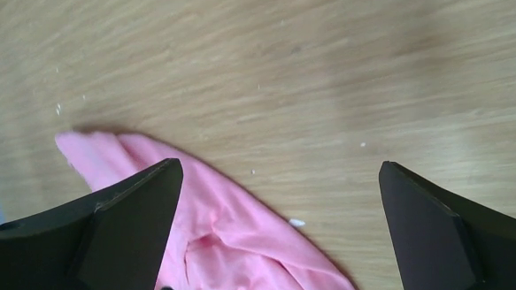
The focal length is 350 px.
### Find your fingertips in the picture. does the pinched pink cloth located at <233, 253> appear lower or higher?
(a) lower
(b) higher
a

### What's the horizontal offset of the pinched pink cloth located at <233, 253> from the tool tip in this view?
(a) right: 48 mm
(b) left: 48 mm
b

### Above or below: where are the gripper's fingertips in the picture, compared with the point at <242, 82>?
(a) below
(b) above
a

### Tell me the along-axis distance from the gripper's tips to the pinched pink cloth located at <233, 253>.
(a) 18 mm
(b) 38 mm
b

